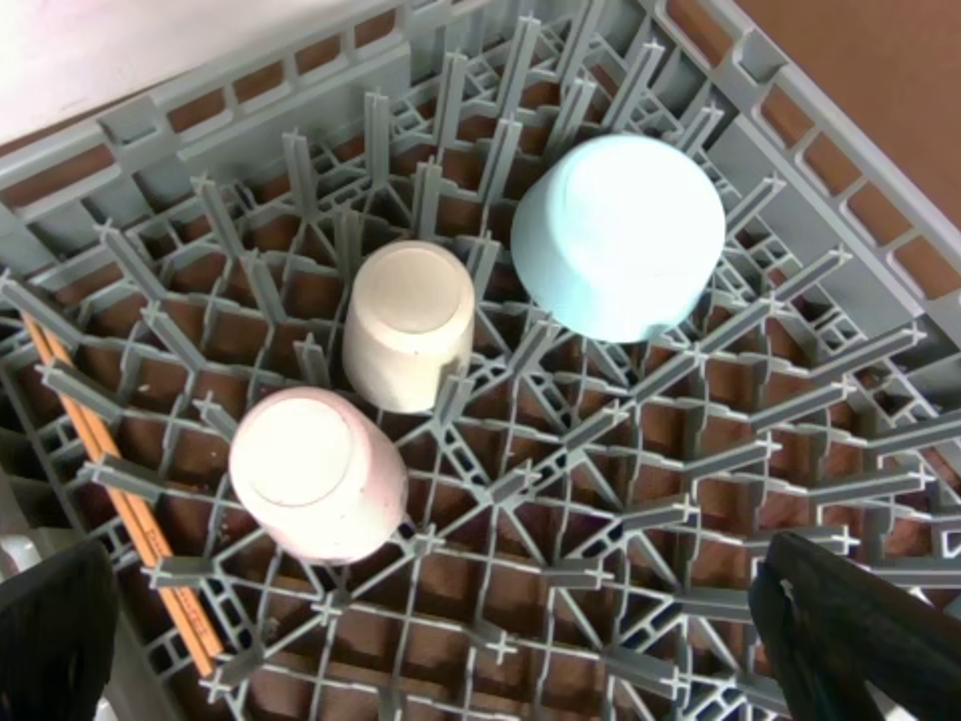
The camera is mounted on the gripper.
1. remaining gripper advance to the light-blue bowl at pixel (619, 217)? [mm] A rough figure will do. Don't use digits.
two hundred sixty-five millimetres
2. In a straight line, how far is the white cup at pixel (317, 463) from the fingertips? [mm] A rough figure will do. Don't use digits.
one hundred sixty-three millimetres
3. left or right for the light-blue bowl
right
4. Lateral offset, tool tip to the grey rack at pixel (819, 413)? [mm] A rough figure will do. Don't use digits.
right: two hundred thirty-seven millimetres
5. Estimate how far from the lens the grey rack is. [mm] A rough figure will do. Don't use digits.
three hundred ninety millimetres
